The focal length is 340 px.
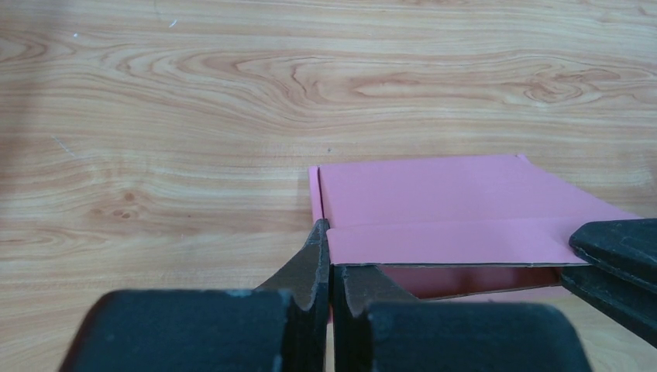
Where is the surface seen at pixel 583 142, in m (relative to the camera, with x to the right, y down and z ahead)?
(0.175, -0.033, 0.233)

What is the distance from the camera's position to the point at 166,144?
20.8cm

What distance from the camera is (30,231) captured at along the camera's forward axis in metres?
0.186

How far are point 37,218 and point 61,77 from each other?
9.4 cm

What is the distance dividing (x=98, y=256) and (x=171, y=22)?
166mm

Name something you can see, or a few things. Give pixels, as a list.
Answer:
- box (442, 198)

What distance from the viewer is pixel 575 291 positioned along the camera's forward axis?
4.51 inches

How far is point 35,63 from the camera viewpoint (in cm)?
21.8

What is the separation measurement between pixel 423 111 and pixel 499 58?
79 millimetres

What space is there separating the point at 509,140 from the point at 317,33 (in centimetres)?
15.6

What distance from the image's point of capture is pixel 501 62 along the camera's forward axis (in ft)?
0.817

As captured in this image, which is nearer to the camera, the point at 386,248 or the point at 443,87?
the point at 386,248

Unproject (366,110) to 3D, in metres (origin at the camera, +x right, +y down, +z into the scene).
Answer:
(0.022, -0.053, 0.227)

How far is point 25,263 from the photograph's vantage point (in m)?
0.180

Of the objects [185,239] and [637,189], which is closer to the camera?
[185,239]

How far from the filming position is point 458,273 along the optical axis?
13.4 cm

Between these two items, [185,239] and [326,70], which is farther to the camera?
[326,70]

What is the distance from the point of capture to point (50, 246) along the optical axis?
0.184m
